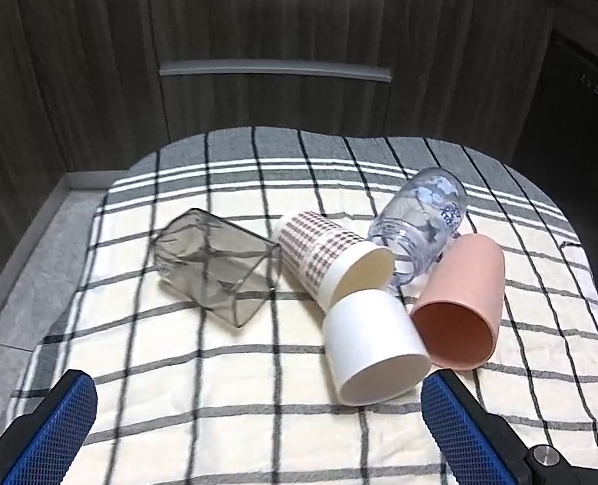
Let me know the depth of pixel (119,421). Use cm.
About 24.2 cm.
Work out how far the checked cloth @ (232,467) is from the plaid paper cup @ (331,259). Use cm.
Roughly 16.5 cm.
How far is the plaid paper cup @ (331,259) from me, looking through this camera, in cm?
Roughly 29.2 cm from the viewpoint.
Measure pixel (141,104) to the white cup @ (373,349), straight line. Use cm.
Around 97.4 cm.
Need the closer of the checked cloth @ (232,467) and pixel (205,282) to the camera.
The checked cloth @ (232,467) sits closer.
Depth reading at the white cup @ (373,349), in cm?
Estimated at 24.2 cm.
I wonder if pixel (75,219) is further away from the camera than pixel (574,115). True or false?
True
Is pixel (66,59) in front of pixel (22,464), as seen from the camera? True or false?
False
